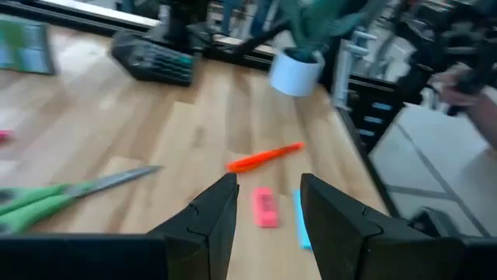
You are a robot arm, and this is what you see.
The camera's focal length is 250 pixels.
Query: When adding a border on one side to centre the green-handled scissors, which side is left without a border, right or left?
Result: right
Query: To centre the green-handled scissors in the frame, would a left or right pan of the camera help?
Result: left
